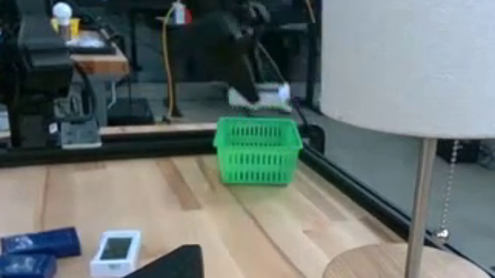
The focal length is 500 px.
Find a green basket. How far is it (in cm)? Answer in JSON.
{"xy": [246, 132], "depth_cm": 74.8}
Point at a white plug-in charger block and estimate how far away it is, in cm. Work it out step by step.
Pixel: (117, 257)
Edge pixels: (96, 254), (137, 254)
Size in pixels = 137 − 96 = 41 px
Actual size ≈ 3.6 cm
Depth = focal length × actual size ÷ size in pixels = 500 × 3.6 ÷ 41 = 43.9 cm
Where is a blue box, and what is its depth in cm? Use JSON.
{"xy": [25, 271], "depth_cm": 40.1}
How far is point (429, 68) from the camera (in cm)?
26.6
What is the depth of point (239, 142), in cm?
76.5
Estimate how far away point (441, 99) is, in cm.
26.9
